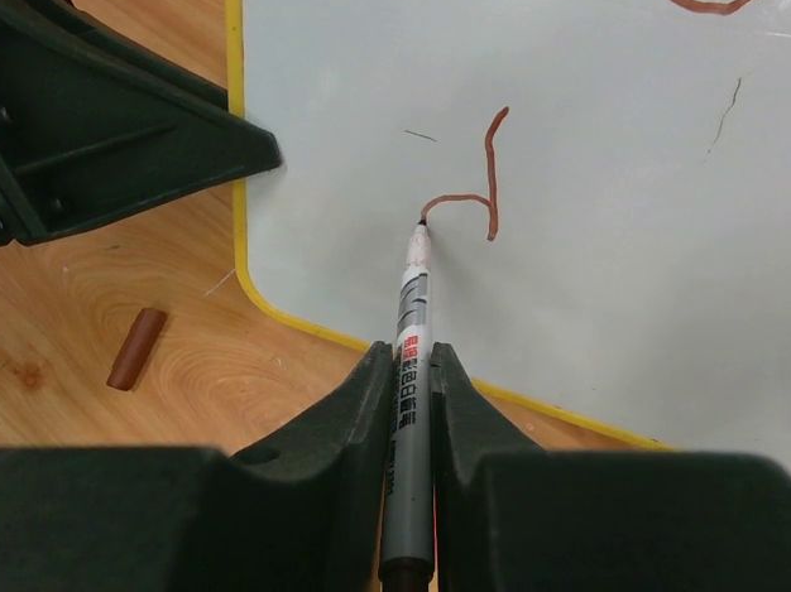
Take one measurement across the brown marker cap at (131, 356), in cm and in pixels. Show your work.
Actual span ≈ 4.2 cm
Endpoints: (116, 388), (155, 309)
Apparent span = √((155 − 116)² + (388 − 309)²) = 88 px
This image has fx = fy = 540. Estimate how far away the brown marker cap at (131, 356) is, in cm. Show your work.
Distance from the camera = focal length × actual span / apparent span = 540 × 4.2 / 88 = 25.8 cm
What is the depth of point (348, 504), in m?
0.07
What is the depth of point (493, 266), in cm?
20.1
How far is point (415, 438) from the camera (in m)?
0.11
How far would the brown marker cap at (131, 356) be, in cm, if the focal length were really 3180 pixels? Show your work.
Distance from the camera = focal length × actual span / apparent span = 3180 × 4.2 / 88 = 151.8 cm
